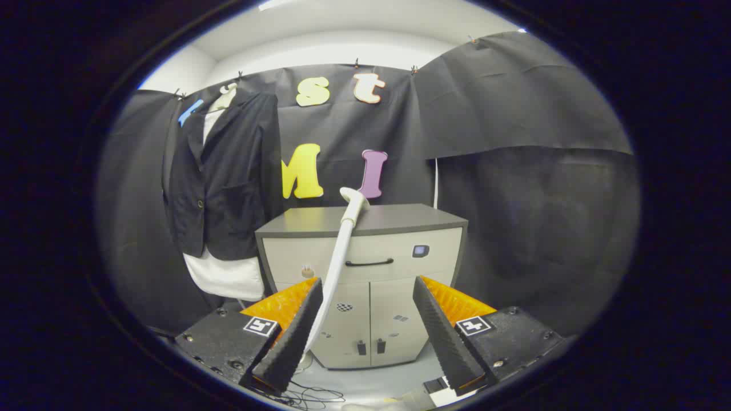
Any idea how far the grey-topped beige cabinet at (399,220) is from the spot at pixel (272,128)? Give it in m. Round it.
0.48 metres.
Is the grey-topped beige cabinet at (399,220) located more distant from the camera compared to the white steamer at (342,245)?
Yes.
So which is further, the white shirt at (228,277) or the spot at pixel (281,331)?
The white shirt at (228,277).
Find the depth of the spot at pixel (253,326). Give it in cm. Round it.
6 centimetres.
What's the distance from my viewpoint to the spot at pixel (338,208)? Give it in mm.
654 millimetres.
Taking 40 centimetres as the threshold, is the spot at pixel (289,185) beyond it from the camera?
Yes.
